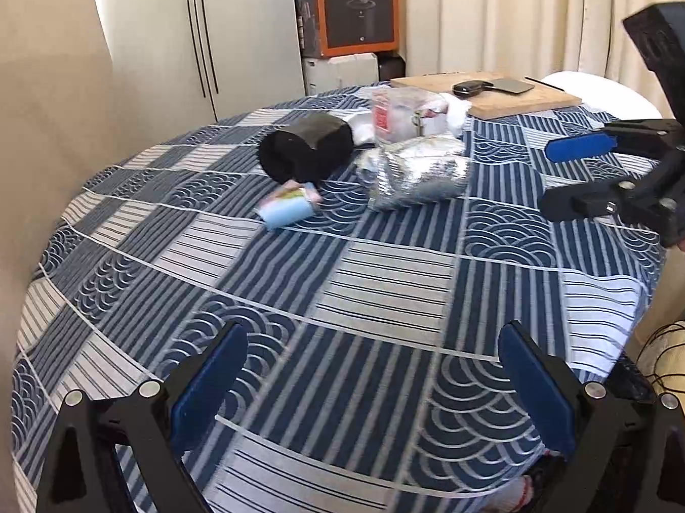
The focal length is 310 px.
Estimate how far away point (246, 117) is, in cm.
49.1
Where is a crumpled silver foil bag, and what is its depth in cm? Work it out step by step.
Pixel: (414, 178)
Endpoints: (409, 139), (420, 203)
Span in pixels = √((420 - 409)² + (203 - 139)²) = 65 px
Physical span ≈ 5.0 cm
Distance from the camera = focal length · physical span / span in pixels = 310 · 5.0 / 65 = 23.8 cm
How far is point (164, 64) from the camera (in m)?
1.041
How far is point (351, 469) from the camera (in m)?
0.107
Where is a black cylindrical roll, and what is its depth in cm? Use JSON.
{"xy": [304, 151], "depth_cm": 25.2}
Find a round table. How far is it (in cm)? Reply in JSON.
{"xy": [381, 282], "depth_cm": 19.3}
